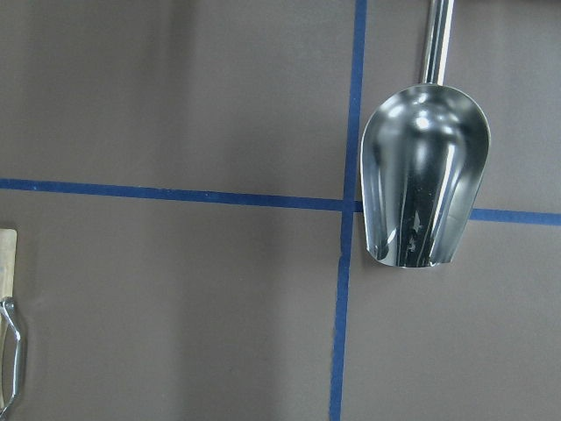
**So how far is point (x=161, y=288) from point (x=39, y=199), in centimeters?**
around 14.2cm

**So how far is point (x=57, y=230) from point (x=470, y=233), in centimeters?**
around 36.9cm

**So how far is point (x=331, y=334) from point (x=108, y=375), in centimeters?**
around 20.4cm

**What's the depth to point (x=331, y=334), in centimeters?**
around 35.2cm

